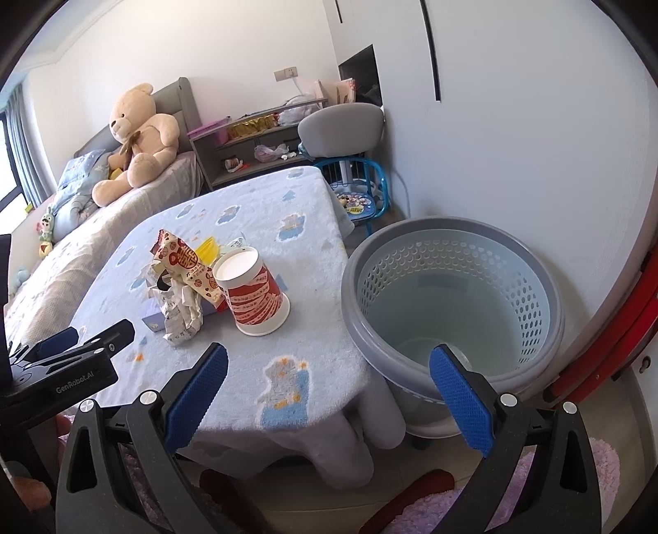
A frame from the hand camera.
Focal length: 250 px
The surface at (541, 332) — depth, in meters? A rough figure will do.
About 0.20 m.
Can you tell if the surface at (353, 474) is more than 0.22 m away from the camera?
Yes.
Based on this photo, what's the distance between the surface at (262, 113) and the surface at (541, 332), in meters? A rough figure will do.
About 1.60 m.
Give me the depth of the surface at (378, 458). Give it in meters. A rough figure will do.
About 0.48 m.
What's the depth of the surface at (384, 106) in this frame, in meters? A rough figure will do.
About 0.85 m.
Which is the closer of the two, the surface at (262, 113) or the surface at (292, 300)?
The surface at (292, 300).
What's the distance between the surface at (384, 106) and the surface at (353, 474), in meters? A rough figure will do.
About 1.16 m.
